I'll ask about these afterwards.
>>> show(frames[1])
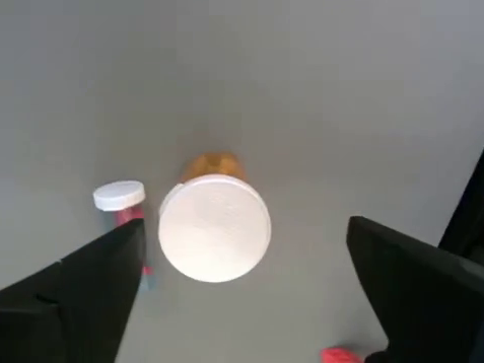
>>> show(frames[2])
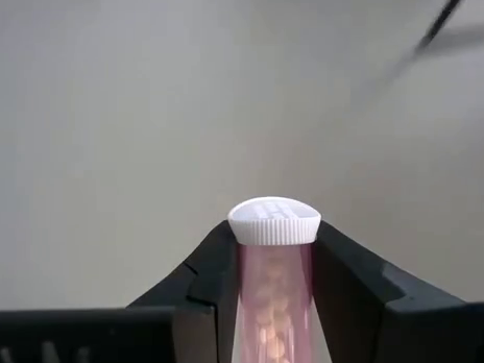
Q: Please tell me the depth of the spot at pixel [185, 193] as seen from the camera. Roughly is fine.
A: 11 in.
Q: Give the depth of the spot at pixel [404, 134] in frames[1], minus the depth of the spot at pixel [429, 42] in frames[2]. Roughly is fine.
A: -5 in.
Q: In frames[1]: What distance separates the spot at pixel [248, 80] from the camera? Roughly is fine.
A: 7 in.
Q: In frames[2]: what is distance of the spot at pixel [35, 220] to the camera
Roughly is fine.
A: 12 in.
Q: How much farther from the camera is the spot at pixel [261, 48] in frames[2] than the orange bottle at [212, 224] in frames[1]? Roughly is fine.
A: 8 in.
